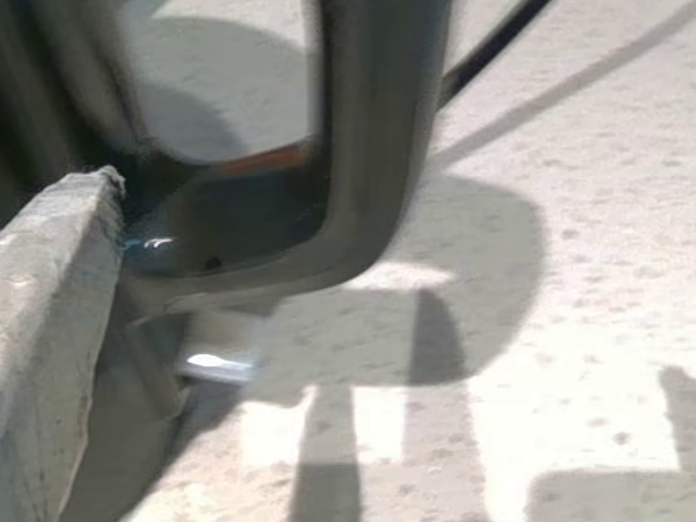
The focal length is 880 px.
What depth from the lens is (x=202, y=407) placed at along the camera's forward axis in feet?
0.94

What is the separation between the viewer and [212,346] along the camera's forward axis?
288 mm

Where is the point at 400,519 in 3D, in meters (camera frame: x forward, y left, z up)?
(0.269, -0.016, -0.079)

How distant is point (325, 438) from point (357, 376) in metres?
0.02

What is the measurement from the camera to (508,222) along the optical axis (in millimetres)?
327

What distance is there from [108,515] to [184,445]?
0.108 ft

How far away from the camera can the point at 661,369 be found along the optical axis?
0.29 metres

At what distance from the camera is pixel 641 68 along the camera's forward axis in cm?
36.5

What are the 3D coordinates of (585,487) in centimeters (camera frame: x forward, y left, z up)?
(27.5, -7.4, -7.1)

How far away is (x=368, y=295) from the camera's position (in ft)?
1.01

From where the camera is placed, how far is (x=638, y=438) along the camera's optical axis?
28.3cm

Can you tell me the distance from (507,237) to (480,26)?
0.341 ft

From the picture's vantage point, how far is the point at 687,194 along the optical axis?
0.33 m

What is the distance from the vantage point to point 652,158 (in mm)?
342

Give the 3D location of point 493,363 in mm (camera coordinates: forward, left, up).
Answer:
(297, -49, -34)

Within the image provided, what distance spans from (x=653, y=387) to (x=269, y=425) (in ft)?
0.42

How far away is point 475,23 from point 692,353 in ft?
0.54
